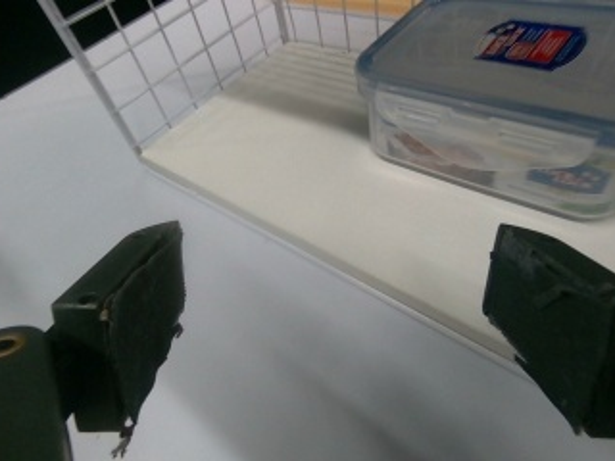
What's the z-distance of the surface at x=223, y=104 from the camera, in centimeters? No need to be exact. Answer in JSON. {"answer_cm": 29}
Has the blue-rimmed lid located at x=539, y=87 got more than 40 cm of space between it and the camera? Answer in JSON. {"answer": false}
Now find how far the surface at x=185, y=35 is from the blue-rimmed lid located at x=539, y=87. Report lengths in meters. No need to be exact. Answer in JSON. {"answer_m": 0.36}
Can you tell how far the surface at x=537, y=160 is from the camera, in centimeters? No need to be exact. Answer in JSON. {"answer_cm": 16}
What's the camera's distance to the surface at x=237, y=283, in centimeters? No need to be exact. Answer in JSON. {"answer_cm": 20}
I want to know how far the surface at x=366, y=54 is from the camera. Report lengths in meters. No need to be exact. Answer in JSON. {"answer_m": 0.20}
